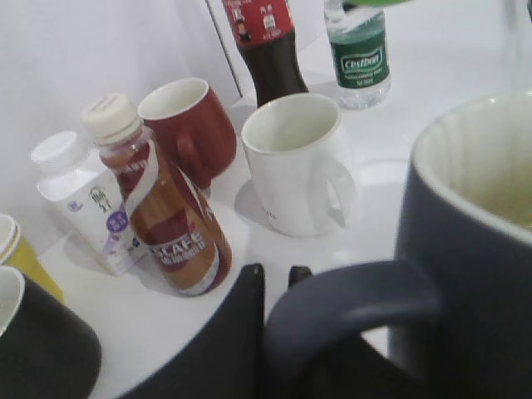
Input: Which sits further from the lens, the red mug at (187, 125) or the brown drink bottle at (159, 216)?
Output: the red mug
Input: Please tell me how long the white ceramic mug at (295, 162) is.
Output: 120 mm
